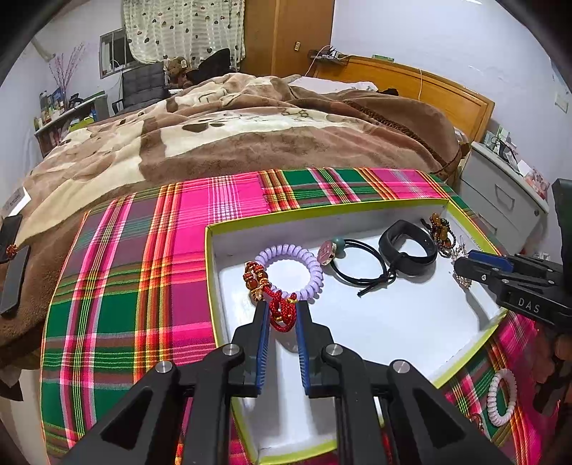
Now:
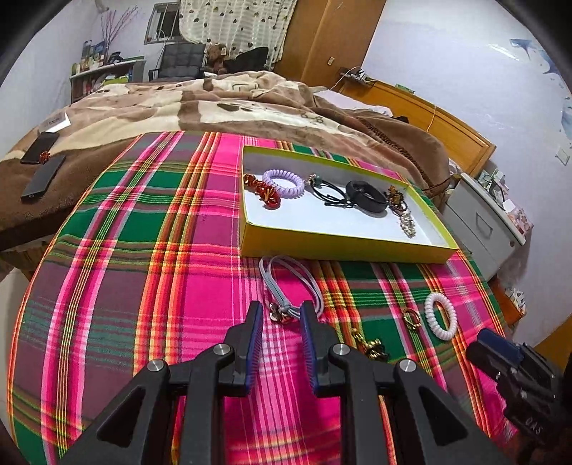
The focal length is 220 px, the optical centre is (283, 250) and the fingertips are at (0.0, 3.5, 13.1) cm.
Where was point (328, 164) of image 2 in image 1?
[348, 212]
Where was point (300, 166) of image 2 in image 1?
[306, 229]
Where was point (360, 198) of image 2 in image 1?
[406, 264]
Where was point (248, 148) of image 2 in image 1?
[226, 223]
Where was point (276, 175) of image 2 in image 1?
[272, 258]
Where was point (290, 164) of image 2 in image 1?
[292, 229]
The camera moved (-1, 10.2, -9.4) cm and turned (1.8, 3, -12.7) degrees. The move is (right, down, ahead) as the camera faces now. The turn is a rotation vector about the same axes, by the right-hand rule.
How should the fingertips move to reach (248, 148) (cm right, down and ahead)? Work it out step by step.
In image 1: (226, 223)
Lens distortion: too large to triangulate
Depth ≈ 24.7 cm
Right of the camera ≈ -4.2 cm
Down from the camera ≈ -12.4 cm
Offset = (right, down, depth) - fingertips = (-4.2, -12.4, 24.7) - (0.0, 3.5, 13.1) = (-4.2, -15.9, 11.6) cm
Between the fingers? no
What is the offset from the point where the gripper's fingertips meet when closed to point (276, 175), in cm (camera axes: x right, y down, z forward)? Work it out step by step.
In image 1: (272, 258)
Lens distortion: small
With the camera's turn undone = (272, 258) rotated by (-1.8, -3, 12.7) degrees = (258, 261)
Shift in y = 261 - 175 = 86 px
Pixels from centre = 261 - 250 = 11 px
Depth = (focal length · move down - pixels from centre · move ahead) / shift = (220 · 10.2 - 11 · (-9.4)) / 86 = (2244 - (-103.4)) / 86 = 2347.4 / 86 = 27.3 cm
Right of the camera ≈ -0.9 cm
Down from the camera ≈ -9.7 cm
Offset = (right, down, depth) - fingertips = (-0.9, -9.7, 27.3) - (0.0, 3.5, 13.1) = (-0.9, -13.2, 14.2) cm
Between the fingers? no
